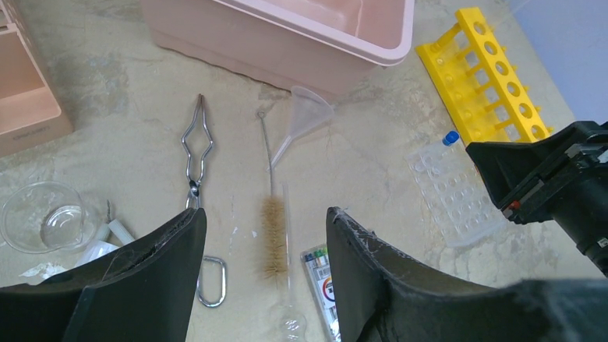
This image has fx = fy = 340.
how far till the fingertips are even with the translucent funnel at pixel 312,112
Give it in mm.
257
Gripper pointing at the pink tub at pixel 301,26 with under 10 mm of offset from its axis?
No
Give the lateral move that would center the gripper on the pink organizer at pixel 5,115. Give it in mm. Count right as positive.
-273
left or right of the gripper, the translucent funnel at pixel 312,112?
right
